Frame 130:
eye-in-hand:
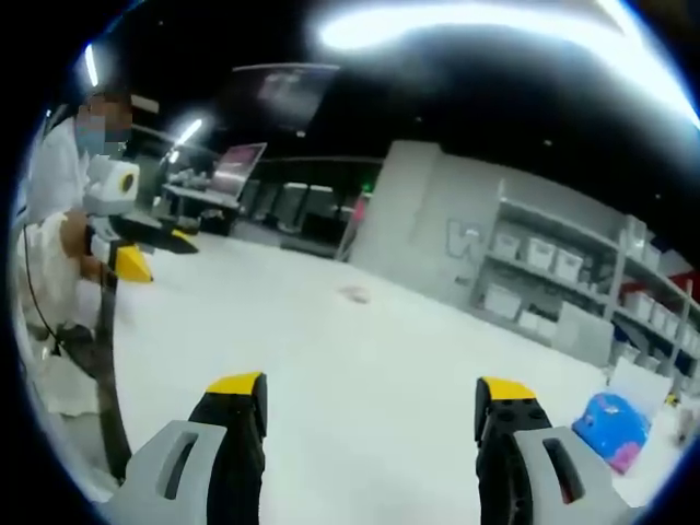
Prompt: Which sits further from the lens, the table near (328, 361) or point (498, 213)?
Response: Point (498, 213)

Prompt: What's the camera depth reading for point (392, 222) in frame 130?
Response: 2.91 m

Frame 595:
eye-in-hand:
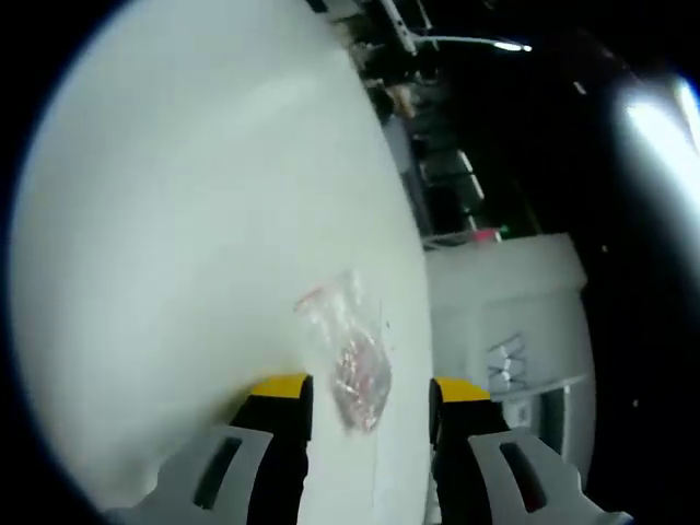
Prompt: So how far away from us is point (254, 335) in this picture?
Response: 0.10 m

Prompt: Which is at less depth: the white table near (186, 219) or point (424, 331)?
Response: The white table near (186, 219)

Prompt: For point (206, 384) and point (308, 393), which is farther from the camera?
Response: Point (308, 393)

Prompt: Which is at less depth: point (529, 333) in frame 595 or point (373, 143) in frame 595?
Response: Point (373, 143) in frame 595

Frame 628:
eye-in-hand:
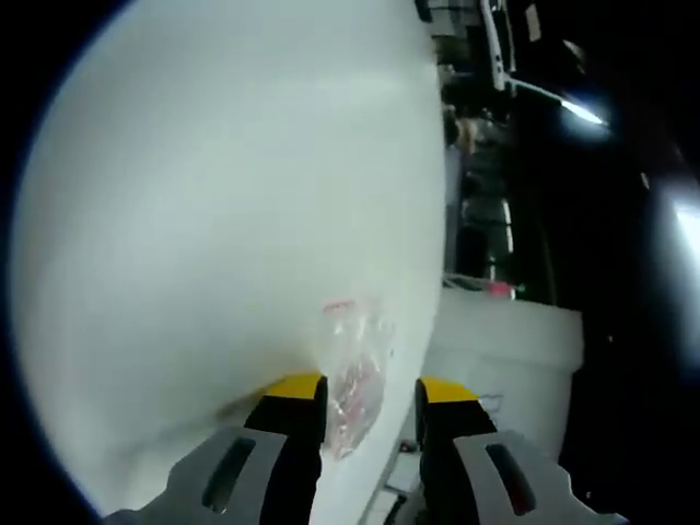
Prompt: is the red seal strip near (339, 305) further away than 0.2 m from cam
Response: No

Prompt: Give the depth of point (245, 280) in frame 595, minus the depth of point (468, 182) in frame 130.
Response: -2.45 m

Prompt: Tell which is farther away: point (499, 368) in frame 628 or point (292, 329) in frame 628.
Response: Point (499, 368) in frame 628

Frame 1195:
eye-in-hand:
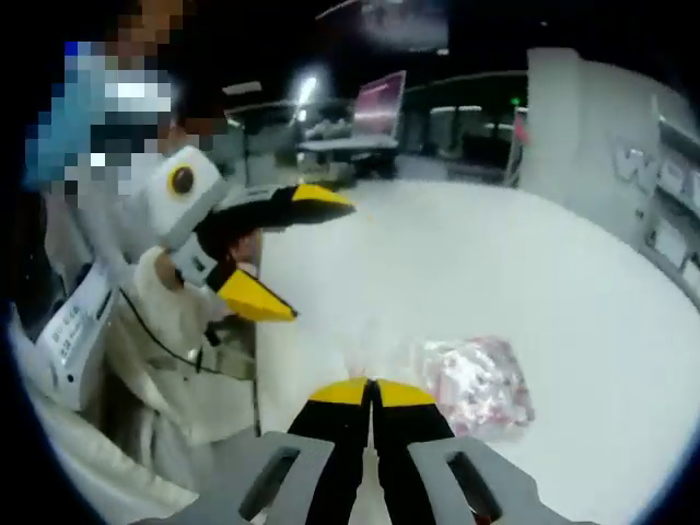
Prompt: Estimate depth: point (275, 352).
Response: 0.16 m

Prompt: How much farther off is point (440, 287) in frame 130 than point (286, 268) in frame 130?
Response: 1.92 m

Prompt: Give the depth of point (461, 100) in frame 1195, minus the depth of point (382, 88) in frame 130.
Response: 0.47 m

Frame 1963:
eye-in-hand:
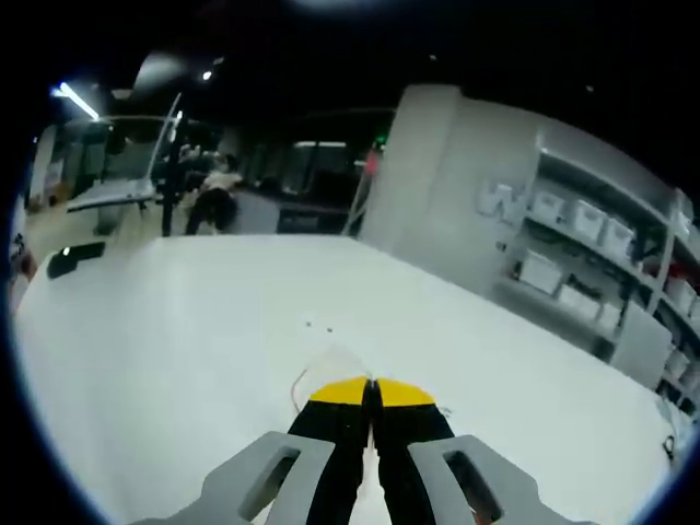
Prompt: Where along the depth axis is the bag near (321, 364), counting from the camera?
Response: 0.27 m

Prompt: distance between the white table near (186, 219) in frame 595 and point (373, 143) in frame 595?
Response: 0.40 m

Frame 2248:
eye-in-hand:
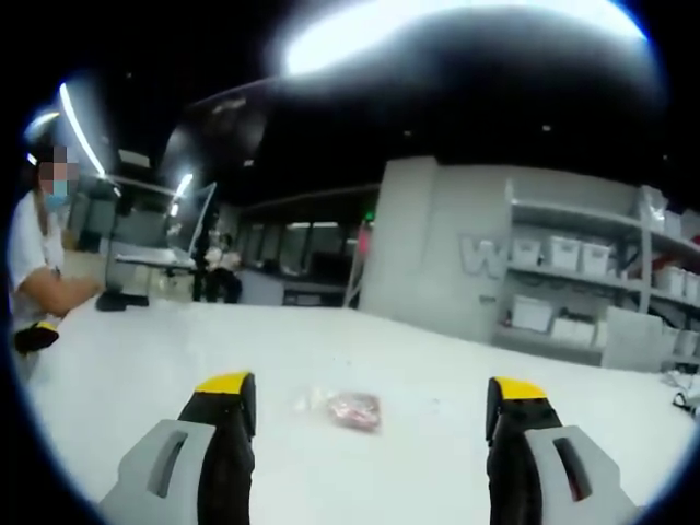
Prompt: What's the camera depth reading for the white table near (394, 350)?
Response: 0.62 m

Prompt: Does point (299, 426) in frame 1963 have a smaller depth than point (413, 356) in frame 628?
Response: Yes

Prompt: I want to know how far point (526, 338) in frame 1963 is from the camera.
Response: 0.50 m

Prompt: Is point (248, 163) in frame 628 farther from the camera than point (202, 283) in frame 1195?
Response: No

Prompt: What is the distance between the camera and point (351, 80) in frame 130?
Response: 2.09 m

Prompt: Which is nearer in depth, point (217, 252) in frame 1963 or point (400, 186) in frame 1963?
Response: Point (217, 252) in frame 1963

